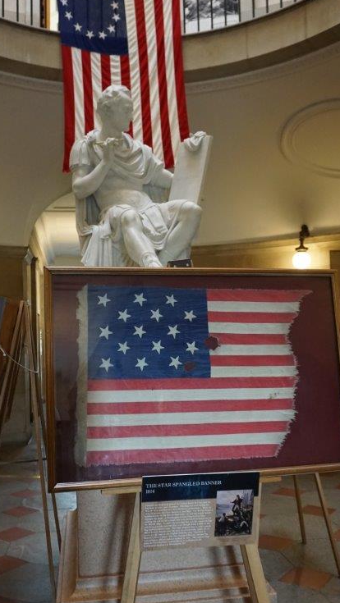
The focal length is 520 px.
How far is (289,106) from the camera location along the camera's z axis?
6252 millimetres

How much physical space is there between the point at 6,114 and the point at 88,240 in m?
4.15

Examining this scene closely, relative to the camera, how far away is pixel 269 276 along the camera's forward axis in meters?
1.60

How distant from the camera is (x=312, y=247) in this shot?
25.0 feet

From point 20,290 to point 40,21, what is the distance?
3.69 meters

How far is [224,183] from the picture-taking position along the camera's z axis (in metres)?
7.22

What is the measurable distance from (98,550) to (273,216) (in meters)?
6.25

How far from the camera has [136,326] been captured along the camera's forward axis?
1487 millimetres

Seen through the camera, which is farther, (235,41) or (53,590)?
(235,41)

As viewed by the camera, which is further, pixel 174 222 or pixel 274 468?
pixel 174 222

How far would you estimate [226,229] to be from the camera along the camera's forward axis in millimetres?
7802

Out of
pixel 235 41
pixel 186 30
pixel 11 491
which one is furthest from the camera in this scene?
pixel 186 30

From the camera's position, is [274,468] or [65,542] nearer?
[274,468]

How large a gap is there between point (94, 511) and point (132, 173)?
1754 millimetres

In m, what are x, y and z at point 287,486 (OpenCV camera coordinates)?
(1.03, 1.62, 4.47)

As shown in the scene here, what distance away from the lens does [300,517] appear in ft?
9.62

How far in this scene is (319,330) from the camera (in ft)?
5.28

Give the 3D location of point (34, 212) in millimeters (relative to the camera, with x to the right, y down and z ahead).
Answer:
(-1882, -1238, 7301)

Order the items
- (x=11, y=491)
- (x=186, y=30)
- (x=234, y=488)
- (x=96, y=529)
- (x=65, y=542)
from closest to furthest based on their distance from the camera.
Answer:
(x=234, y=488)
(x=96, y=529)
(x=65, y=542)
(x=11, y=491)
(x=186, y=30)

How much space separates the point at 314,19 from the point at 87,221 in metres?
4.07

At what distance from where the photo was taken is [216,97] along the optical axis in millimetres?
6304

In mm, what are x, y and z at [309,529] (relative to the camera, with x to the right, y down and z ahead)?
(895, 1468, 3268)

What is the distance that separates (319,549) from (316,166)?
17.1ft
